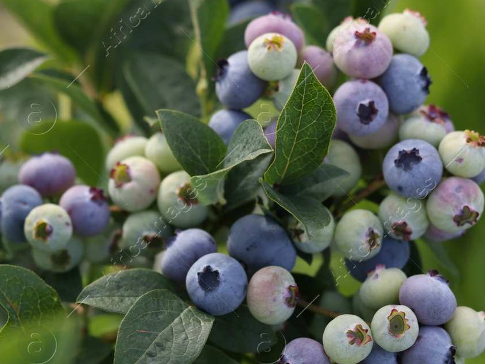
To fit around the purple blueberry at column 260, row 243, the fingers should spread 1.6 cm.
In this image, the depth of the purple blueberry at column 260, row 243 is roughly 22.2 cm.
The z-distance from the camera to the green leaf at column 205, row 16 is 25.1 cm.
